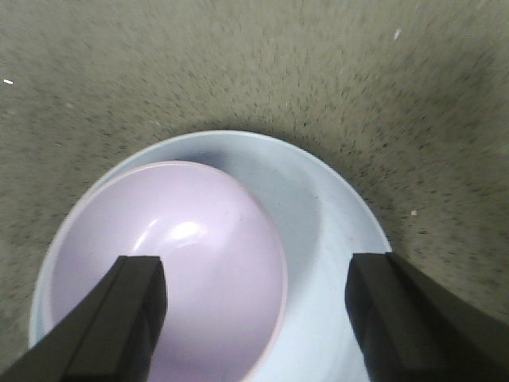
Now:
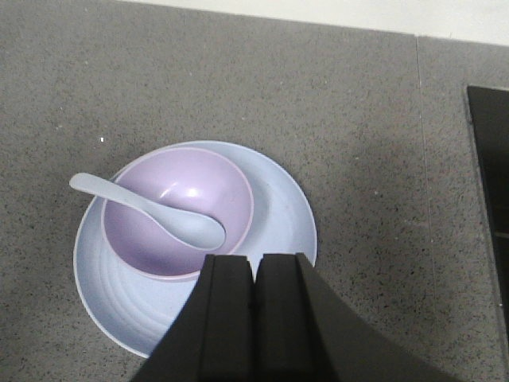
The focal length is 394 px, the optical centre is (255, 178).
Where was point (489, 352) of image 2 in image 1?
out of view
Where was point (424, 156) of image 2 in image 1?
out of view
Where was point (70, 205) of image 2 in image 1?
[35, 246]
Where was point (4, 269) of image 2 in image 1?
out of view
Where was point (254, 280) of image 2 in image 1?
on the gripper
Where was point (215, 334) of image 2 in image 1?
on the gripper
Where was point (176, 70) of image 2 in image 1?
out of view
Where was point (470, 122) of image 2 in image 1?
out of view
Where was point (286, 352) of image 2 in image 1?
on the gripper
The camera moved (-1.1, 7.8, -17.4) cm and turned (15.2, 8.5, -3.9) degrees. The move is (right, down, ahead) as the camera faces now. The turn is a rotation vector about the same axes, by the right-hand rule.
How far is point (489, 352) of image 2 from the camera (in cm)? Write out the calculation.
Match in image 1: out of view, so can't triangulate
Depth by eye ~ 33.8 cm
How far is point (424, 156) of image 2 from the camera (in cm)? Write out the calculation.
Match in image 1: out of view, so can't triangulate
Depth by eye ~ 45.6 cm
